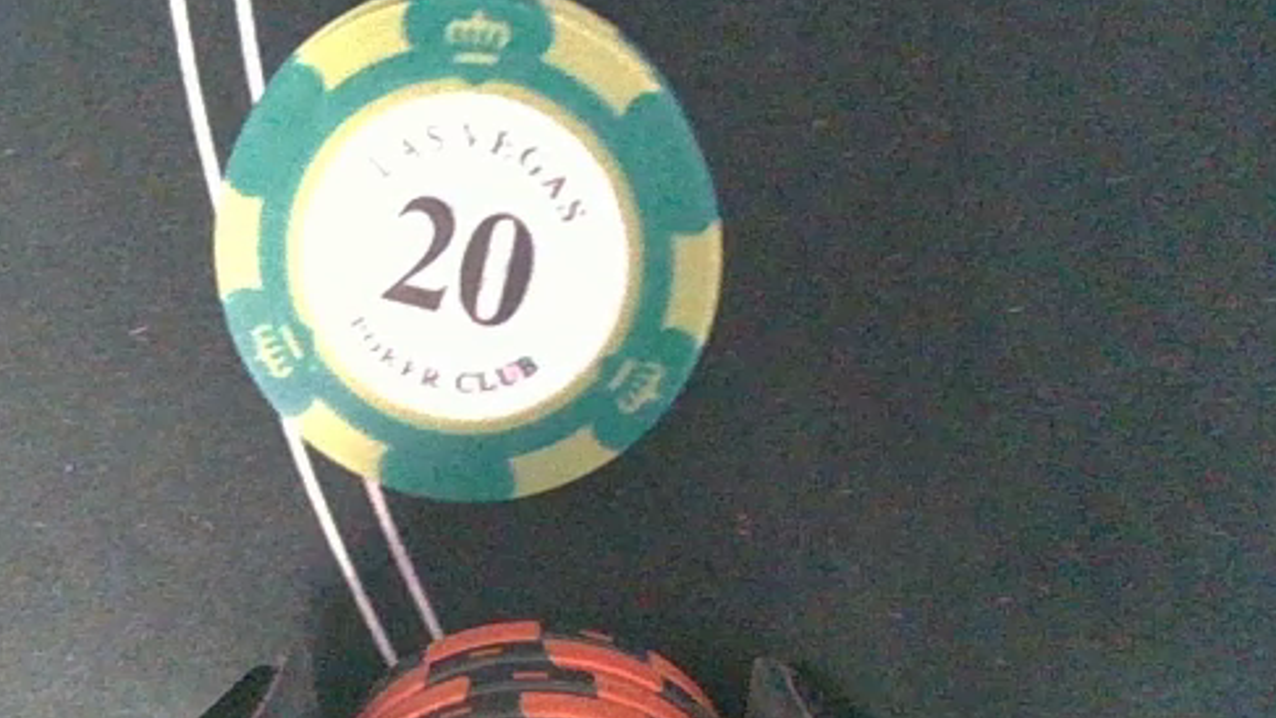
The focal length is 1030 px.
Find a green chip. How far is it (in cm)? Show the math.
Position in the image: (470, 237)
Edge pixels: (325, 29), (609, 456)
Span in pixels = √((609 − 325)² + (456 − 29)²) = 513 px
True span ≈ 4.0 cm
Depth = focal length × true span ÷ span in pixels = 1030 × 4.0 ÷ 513 = 8.0 cm
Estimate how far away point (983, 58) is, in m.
0.083
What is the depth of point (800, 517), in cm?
9.3
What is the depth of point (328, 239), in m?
0.080
